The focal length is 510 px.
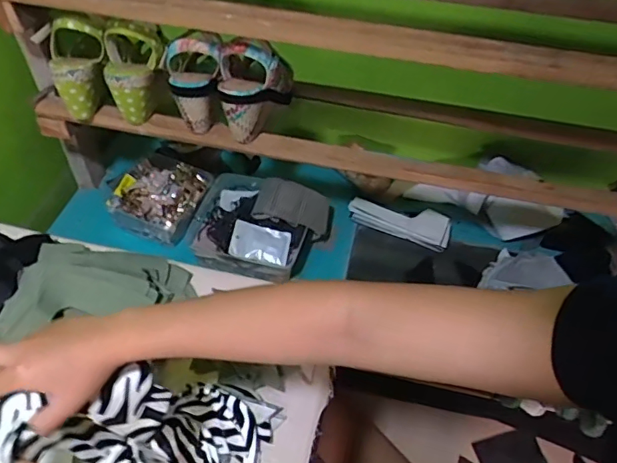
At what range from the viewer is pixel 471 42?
61.5 cm

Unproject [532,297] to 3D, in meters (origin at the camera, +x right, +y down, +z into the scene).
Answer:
(0.137, 0.040, 0.315)

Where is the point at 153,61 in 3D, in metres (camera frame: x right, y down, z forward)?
(-0.226, -0.248, 0.750)

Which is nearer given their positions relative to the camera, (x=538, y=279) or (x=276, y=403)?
(x=276, y=403)

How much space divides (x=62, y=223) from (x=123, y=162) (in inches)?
6.86

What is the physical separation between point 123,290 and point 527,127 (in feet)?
2.293

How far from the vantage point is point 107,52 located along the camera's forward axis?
2.509ft

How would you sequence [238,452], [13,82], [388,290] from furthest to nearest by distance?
[13,82] → [238,452] → [388,290]

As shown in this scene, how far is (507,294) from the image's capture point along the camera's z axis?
332 millimetres

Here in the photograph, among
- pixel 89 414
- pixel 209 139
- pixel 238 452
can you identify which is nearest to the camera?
pixel 89 414

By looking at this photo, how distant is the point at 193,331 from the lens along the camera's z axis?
0.416 meters

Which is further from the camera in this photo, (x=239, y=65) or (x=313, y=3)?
(x=313, y=3)

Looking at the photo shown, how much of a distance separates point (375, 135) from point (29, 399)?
34.20 inches

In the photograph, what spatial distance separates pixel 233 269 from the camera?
0.895m

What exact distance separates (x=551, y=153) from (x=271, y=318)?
0.892 m

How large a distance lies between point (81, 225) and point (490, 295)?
91.4 cm

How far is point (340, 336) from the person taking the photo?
1.285 feet

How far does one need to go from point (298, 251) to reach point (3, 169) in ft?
1.733

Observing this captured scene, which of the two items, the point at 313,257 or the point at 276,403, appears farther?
the point at 313,257

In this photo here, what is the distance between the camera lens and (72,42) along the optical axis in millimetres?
832

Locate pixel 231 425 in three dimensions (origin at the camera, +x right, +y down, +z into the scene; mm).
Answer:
(-89, 224, 592)

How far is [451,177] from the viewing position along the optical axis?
74.0cm

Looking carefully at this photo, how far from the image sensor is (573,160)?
1.079m
